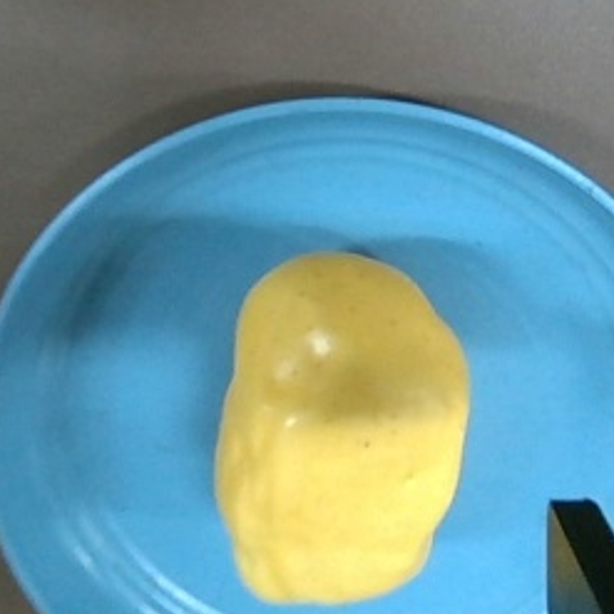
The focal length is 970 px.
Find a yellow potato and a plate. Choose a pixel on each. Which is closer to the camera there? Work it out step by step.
Yellow potato: at (349, 403), depth ~ 20.5 cm
Plate: at (575, 319), depth ~ 24.3 cm
Compare the depths: 20.5 < 24.3
Closer: yellow potato
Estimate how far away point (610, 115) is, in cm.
23.7
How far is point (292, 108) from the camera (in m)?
0.216
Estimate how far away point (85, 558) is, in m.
0.268
